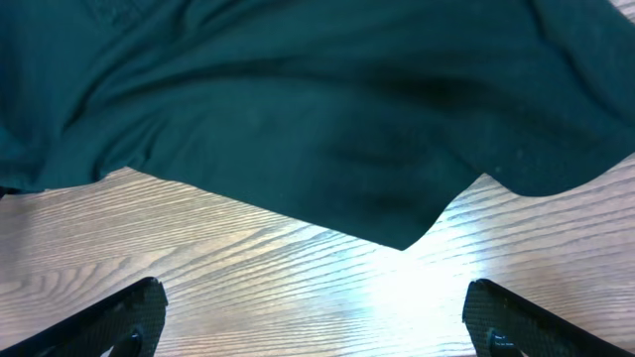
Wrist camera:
Query: Left/right offset of the black fabric @ (331, 109) with respect to the end effector?
Result: Right: 1.2 cm.
Query: To aim at the black fabric @ (331, 109), must I shift up or down in what my camera sees?
Result: Up.
Query: What's the approach-axis offset to the black fabric @ (331, 109) from the fingertips?
Result: Roughly 18.3 cm.
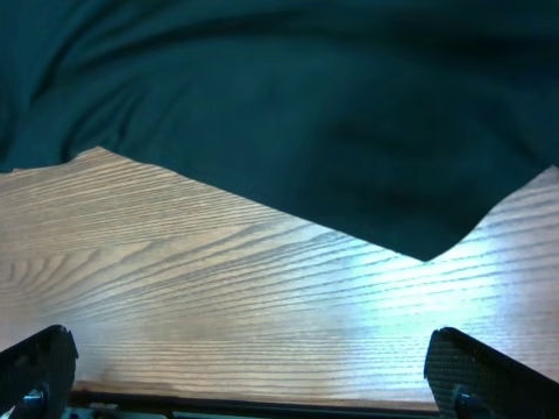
Query: Left/right offset of the black fabric @ (372, 112) with respect to the end effector?
Result: Right: 7.6 cm.
Query: To aim at the black fabric @ (372, 112), must I shift up or down in what my camera sees?
Result: Up.
Query: What's the approach-axis offset to the black fabric @ (372, 112) from the fingertips?
Result: Roughly 17.2 cm.
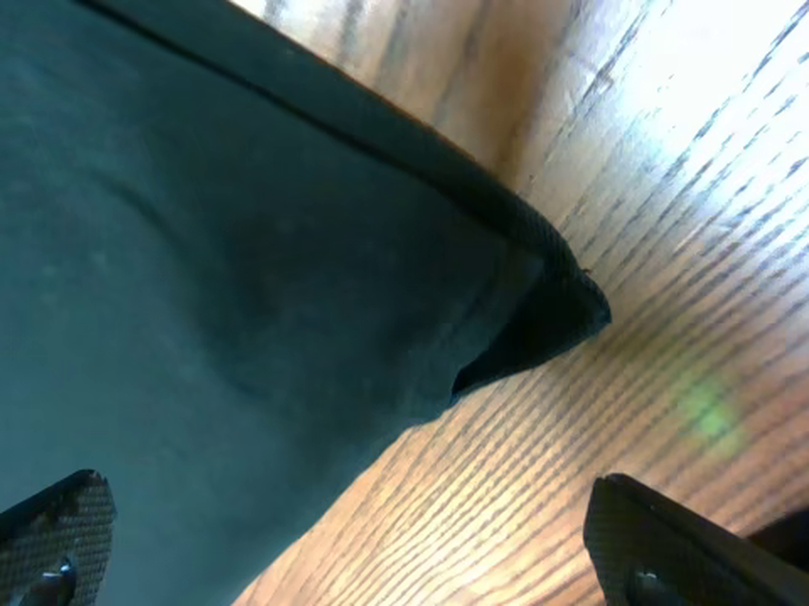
Query: Left/right offset of the black fabric @ (179, 275) with respect to the end effector?
Result: Left: 3.8 cm.
Query: To aim at the black fabric @ (179, 275), must I shift up or down in what my camera sees?
Result: Up.
Query: What's the approach-axis offset to the black fabric @ (179, 275) from the fingertips?
Result: Roughly 4.0 cm.
